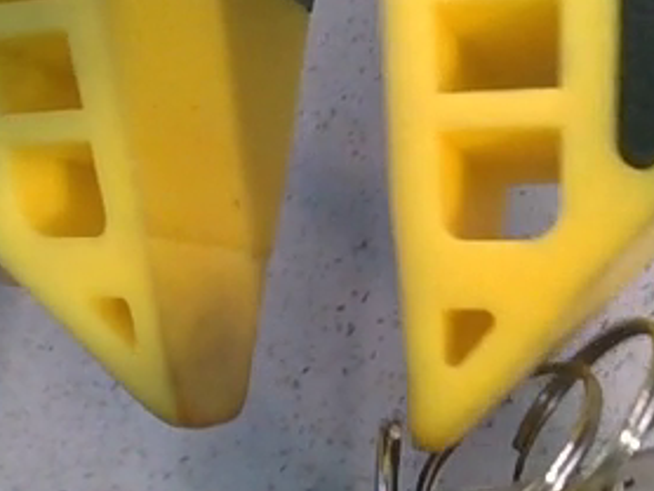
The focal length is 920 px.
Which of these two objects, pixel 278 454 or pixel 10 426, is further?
pixel 10 426

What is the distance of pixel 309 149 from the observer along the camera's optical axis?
363 mm

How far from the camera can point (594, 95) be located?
72 mm

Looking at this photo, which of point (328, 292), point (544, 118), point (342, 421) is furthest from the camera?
point (328, 292)

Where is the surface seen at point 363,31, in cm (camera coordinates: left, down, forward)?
(-1.5, -8.8, 37.6)

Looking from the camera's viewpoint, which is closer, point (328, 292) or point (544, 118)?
point (544, 118)

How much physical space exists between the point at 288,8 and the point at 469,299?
59mm

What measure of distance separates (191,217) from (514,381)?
37 mm

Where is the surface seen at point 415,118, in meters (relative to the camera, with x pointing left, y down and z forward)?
(-0.008, -0.011, 0.078)

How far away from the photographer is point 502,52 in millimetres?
81

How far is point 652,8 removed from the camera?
0.07 meters

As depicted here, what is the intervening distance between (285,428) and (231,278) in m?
0.21

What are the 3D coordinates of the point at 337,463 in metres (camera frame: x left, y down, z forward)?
(-0.004, 0.068, 0.288)

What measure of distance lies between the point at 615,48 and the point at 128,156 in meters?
0.04

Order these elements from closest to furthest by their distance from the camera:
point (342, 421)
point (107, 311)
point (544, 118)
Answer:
1. point (544, 118)
2. point (107, 311)
3. point (342, 421)

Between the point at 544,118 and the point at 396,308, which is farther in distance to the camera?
the point at 396,308

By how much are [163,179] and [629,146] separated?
4.5cm

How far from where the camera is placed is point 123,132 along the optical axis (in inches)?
3.44

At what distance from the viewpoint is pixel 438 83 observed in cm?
7.7

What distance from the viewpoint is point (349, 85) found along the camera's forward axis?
366 millimetres

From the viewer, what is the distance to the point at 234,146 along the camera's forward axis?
0.11 metres

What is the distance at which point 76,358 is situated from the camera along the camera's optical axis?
392 mm
